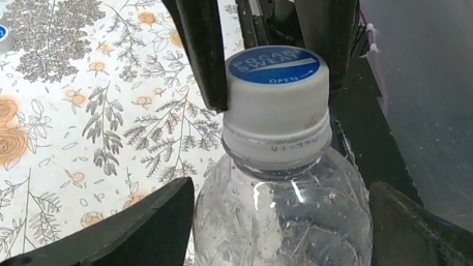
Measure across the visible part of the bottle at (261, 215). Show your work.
Real span ≈ 5.7 cm
Edge pixels: (195, 215), (370, 215)
Span in the image = 370 − 195 = 175 px
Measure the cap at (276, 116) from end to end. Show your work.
Real span ≈ 3.5 cm
Edge pixels: (276, 46), (276, 169)
Span in the image = 169 − 46 = 123 px
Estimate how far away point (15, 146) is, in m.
0.36
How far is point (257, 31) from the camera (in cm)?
49.7
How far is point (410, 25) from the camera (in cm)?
56.0
